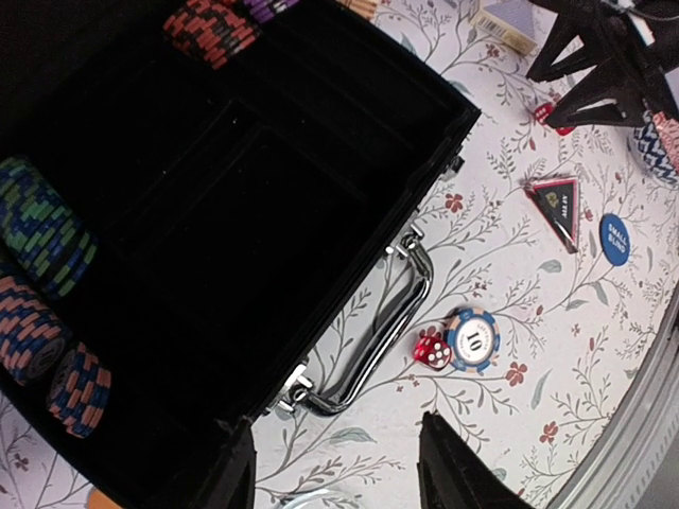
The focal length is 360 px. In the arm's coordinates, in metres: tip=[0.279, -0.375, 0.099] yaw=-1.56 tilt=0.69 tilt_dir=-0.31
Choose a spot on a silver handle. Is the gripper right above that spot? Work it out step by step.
Silver handle: at (329, 403)
Going straight down, the gripper lands at: (301, 391)
Error right in the picture ~ 0.015 m
Error up in the picture ~ -0.008 m
Picture right, in the arm's axes = (cos(yaw), sin(yaw)) = (cos(-1.56), sin(-1.56)) = (0.011, -1.000)
Picture up, in the arm's axes = (-sin(yaw), cos(yaw)) = (1.000, 0.011)
Move = error right * picture right + error up * picture up = 0.015 * (0.011, -1.000) + (-0.008) * (1.000, 0.011) = (-0.008, -0.015) m
Goal = tip + move = (0.279, -0.375) + (-0.008, -0.015) = (0.271, -0.390) m
Distance to move = sqrt((-0.008)**2 + (-0.015)**2) = 0.017 m
Lined up (within 0.02 m)? 0.017 < 0.02, so yes
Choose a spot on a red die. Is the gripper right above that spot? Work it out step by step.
Red die: at (432, 350)
Going straight down, the gripper lands at: (301, 391)
Error right in the picture ~ 0.071 m
Error up in the picture ~ 0.016 m
Picture right, in the arm's axes = (cos(yaw), sin(yaw)) = (cos(-1.56), sin(-1.56)) = (0.011, -1.000)
Picture up, in the arm's axes = (-sin(yaw), cos(yaw)) = (1.000, 0.011)
Move = error right * picture right + error up * picture up = 0.071 * (0.011, -1.000) + 0.016 * (1.000, 0.011) = (0.017, -0.071) m
Goal = tip + move = (0.279, -0.375) + (0.017, -0.071) = (0.296, -0.446) m
Distance to move = sqrt(0.017**2 + (-0.071)**2) = 0.073 m
Lined up (within 0.02 m)? 0.073 >= 0.02, so no
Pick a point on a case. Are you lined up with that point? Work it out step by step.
Case: at (244, 190)
Going straight down, the gripper lands at: (301, 391)
Error right in the picture ~ -0.030 m
Error up in the picture ~ 0.101 m
Picture right, in the arm's axes = (cos(yaw), sin(yaw)) = (cos(-1.56), sin(-1.56)) = (0.011, -1.000)
Picture up, in the arm's axes = (-sin(yaw), cos(yaw)) = (1.000, 0.011)
Move = error right * picture right + error up * picture up = -0.030 * (0.011, -1.000) + 0.101 * (1.000, 0.011) = (0.101, 0.031) m
Goal = tip + move = (0.279, -0.375) + (0.101, 0.031) = (0.380, -0.344) m
Distance to move = sqrt(0.101**2 + 0.031**2) = 0.106 m
Lined up (within 0.02 m)? 0.106 >= 0.02, so no
